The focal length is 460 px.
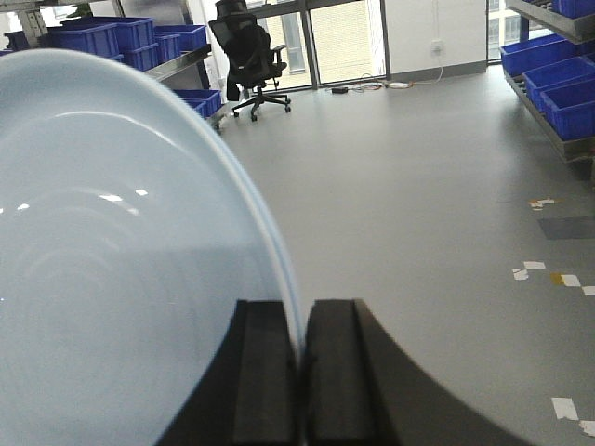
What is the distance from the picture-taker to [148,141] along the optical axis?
0.170m

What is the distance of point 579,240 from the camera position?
1756mm

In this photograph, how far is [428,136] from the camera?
305.7cm

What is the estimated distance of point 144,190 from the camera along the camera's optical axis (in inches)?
7.99

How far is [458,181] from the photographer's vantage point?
2.382 metres

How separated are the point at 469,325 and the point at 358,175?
4.453 ft

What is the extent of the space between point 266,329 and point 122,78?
9.4cm

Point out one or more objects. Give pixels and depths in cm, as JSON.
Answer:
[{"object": "pale blue plate", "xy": [112, 278], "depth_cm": 16.8}]

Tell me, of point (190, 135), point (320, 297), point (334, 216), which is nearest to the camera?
point (190, 135)

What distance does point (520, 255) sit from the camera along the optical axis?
173.4 cm

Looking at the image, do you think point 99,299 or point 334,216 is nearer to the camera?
point 99,299

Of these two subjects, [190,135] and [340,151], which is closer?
[190,135]

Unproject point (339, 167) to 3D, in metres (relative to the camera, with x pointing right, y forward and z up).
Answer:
(0.257, 2.840, 0.239)

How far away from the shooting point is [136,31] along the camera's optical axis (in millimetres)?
2731

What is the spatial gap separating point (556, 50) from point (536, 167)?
1.262 meters

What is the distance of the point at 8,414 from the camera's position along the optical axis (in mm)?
192

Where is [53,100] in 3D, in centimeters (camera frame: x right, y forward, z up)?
(-10.7, 20.3, 4.6)

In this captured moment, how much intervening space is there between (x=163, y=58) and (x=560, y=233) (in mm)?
2602
